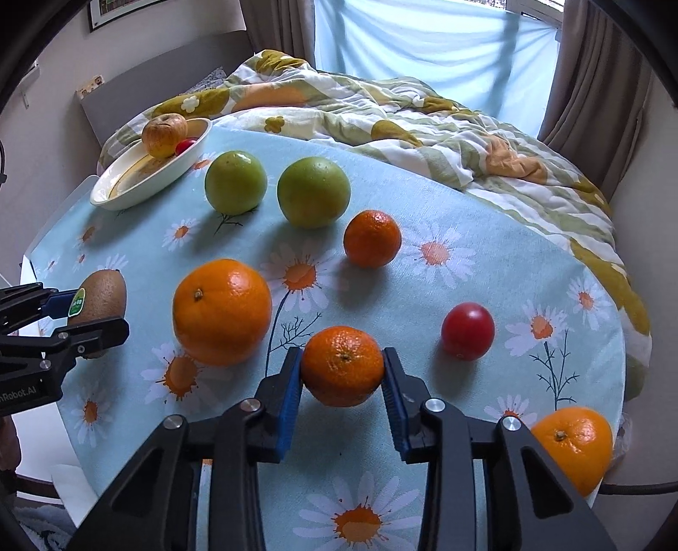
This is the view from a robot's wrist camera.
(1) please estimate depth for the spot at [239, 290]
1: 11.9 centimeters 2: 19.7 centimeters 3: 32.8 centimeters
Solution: 1
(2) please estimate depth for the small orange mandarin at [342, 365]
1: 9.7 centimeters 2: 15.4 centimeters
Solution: 1
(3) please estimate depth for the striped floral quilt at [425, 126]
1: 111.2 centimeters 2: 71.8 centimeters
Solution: 2
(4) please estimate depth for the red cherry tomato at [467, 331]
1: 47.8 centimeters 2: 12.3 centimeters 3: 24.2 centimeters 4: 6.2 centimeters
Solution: 2
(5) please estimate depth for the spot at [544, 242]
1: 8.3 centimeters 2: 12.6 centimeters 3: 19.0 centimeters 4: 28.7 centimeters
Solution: 3
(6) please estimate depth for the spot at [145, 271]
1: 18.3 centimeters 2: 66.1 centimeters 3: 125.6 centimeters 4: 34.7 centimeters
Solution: 1
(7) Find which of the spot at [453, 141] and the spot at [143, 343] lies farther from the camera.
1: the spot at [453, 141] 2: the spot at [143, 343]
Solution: 1
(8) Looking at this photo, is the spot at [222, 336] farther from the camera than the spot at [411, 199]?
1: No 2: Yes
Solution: 1
